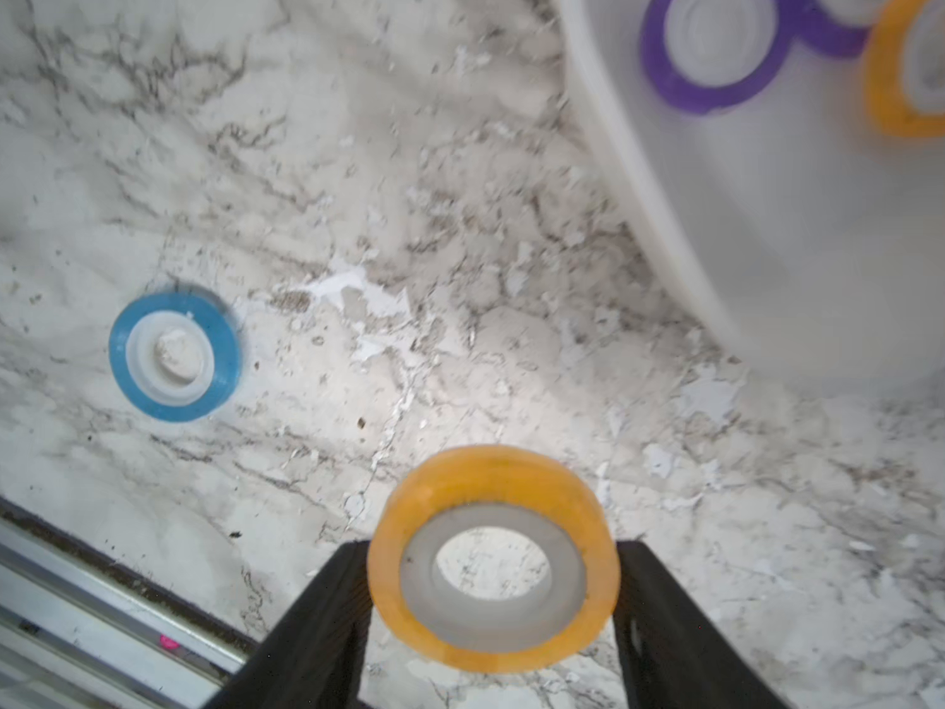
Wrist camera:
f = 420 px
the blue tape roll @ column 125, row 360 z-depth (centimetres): 18
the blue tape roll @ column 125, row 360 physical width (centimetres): 6
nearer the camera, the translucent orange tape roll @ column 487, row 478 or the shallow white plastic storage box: translucent orange tape roll
